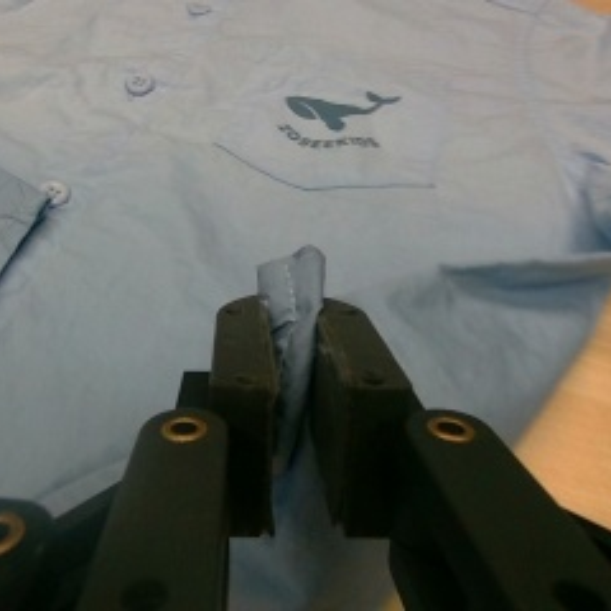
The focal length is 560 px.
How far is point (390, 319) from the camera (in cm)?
16.9
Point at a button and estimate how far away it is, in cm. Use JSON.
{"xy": [138, 82], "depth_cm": 24.6}
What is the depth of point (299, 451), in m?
0.096
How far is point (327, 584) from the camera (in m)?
0.101
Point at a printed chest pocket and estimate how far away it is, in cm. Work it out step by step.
Position in the image: (334, 126)
Edge pixels: (229, 111), (440, 140)
Apparent size = sqrt((440 - 229)**2 + (140 - 111)**2) = 213 px
True size ~ 8.9 cm
Depth = focal length * true size / apparent size = 560 * 8.9 / 213 = 23.4 cm
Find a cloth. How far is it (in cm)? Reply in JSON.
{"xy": [551, 118], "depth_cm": 24.3}
